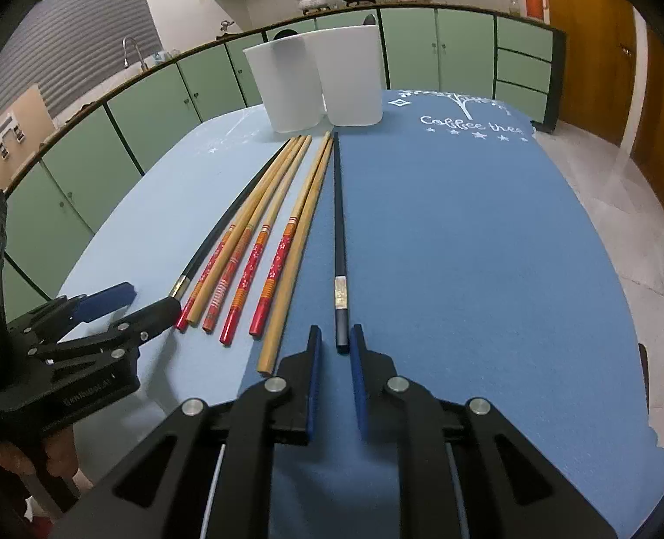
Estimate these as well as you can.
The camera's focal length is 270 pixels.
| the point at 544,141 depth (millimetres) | 1118 |
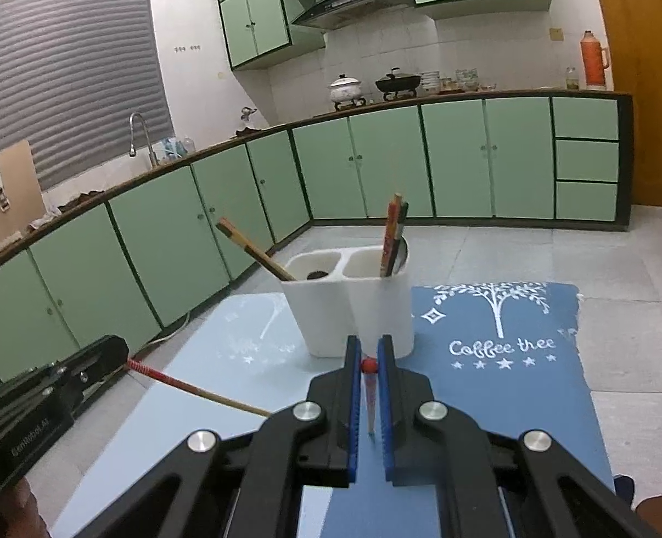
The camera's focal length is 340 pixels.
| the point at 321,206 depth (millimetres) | 2410 |
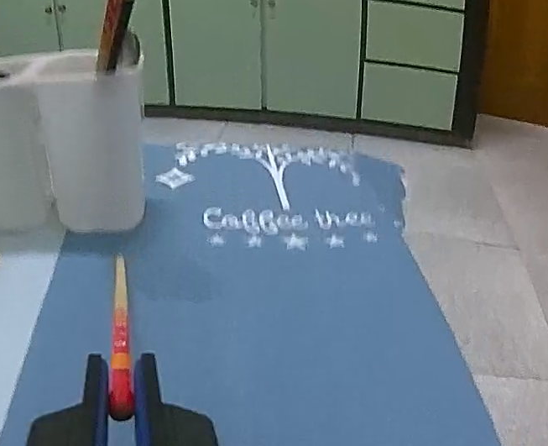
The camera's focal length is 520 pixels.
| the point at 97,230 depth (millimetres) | 365 |
